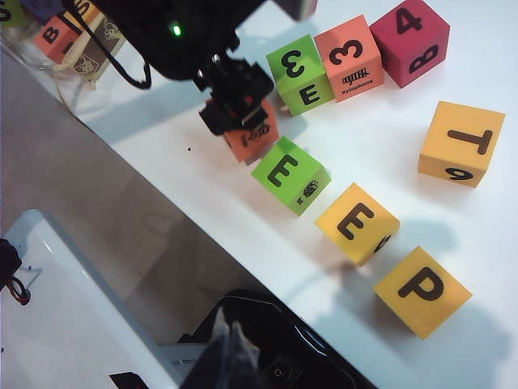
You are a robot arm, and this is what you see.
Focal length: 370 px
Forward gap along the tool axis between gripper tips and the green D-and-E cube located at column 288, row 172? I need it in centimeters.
24.1 centimeters
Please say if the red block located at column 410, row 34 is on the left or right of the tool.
right
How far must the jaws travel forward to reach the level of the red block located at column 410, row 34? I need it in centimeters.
29.9 centimeters
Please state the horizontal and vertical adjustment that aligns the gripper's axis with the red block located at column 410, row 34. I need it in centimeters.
right 13.5 centimeters / up 2.9 centimeters
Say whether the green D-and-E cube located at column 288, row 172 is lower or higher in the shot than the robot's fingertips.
higher
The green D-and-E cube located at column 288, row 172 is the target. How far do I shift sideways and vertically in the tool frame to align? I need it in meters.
right 0.027 meters / down 0.081 meters
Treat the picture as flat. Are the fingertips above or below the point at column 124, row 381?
above
